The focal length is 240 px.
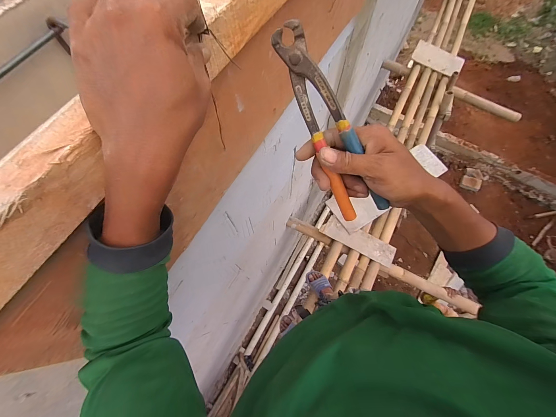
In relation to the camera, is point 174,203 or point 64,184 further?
point 174,203

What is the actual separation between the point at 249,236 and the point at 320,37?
667mm

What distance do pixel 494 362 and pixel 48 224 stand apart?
38.2cm

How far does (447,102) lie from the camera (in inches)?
77.38

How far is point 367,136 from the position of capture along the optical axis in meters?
0.262

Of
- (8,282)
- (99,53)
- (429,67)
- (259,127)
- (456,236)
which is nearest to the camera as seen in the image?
(99,53)

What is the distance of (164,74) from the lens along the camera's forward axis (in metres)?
0.164

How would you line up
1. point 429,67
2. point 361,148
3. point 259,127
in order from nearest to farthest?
1. point 361,148
2. point 259,127
3. point 429,67

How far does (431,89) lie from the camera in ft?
6.565

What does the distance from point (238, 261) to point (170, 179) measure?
2.754 ft

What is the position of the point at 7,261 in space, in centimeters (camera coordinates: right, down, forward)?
(-19.9, 3.9, 17.9)

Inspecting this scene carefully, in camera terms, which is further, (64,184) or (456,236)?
(456,236)

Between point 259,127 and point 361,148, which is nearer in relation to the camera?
point 361,148

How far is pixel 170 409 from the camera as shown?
0.769 ft

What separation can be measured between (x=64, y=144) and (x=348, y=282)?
62.76 inches

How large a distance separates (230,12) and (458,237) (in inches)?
14.93

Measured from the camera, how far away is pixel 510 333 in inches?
8.60

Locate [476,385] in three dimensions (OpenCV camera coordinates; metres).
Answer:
(0.154, 0.137, 0.189)

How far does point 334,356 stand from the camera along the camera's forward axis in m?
0.268

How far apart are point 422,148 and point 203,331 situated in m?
1.884

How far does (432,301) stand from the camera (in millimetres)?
1809

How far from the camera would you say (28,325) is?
254 millimetres

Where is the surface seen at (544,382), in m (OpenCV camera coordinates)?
(0.197, 0.129, 0.179)
